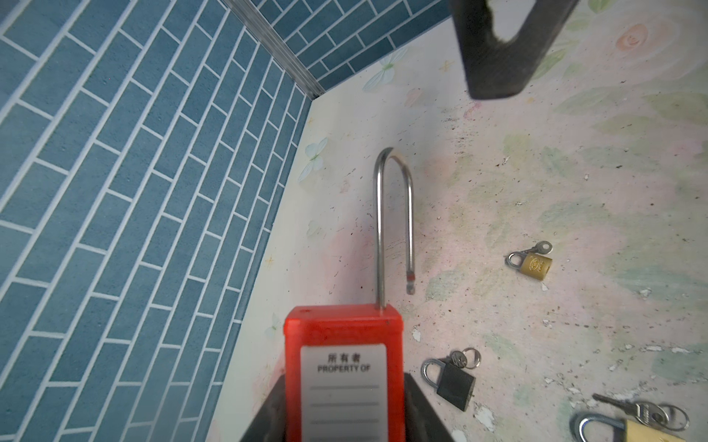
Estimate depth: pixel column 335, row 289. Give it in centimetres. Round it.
About 41 cm

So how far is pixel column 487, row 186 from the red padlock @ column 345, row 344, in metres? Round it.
About 0.31 m

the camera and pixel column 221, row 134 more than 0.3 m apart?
Yes

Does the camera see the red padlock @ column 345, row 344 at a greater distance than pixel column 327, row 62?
No

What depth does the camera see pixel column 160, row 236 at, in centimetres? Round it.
About 47 cm

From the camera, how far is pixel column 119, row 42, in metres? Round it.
About 0.43 m

